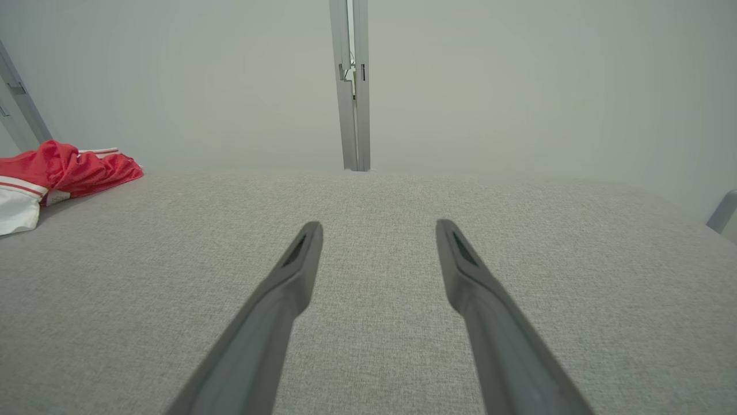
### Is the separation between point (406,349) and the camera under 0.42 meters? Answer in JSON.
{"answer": true}

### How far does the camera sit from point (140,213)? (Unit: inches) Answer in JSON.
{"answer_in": 14.1}

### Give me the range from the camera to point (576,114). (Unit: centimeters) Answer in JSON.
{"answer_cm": 64.4}

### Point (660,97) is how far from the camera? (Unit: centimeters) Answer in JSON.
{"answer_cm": 59.9}

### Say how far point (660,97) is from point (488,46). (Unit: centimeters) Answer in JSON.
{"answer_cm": 40.4}

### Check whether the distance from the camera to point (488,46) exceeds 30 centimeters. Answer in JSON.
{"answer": true}

